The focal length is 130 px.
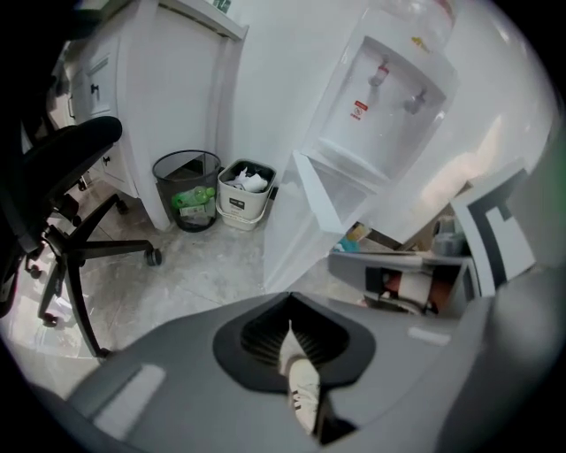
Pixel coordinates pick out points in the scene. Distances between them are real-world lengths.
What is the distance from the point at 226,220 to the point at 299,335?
0.524 m

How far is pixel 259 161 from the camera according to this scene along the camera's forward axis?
61.3 cm

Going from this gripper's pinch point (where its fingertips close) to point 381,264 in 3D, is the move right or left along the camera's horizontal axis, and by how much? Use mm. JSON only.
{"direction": "right", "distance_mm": 67}

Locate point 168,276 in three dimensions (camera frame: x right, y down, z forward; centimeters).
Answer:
(-39.7, 17.1, 35.5)

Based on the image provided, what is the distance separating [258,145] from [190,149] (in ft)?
0.988

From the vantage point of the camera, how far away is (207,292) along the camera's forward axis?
14.66 inches

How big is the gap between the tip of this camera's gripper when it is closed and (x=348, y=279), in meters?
0.051

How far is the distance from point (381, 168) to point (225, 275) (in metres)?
0.594

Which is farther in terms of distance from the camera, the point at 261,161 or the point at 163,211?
the point at 261,161

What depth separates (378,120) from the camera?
0.775ft

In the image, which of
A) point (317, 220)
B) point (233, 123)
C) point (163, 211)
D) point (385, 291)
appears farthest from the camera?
point (233, 123)

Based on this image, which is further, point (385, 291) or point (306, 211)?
point (306, 211)

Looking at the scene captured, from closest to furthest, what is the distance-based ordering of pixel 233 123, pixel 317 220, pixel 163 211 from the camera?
1. pixel 317 220
2. pixel 163 211
3. pixel 233 123

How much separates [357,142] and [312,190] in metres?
0.230

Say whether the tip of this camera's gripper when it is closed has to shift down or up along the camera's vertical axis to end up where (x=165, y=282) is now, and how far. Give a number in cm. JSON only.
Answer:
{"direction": "down", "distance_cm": 13.5}

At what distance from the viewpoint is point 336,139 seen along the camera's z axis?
29.4cm

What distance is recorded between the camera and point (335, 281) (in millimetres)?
548

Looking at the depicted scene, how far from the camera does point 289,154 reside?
0.566 m

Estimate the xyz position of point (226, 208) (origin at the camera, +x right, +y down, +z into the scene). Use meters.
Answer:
(-0.219, -0.069, 0.481)

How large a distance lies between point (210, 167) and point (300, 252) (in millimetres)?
686

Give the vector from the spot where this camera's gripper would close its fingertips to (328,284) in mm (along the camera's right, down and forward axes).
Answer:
(180, 195, 421)

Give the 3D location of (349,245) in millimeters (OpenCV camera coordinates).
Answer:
(348, 102, 669)

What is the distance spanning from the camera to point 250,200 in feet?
1.446

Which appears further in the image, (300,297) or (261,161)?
(261,161)

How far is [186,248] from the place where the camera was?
438 millimetres

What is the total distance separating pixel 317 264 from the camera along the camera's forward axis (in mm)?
579

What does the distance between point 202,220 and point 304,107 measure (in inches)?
24.23
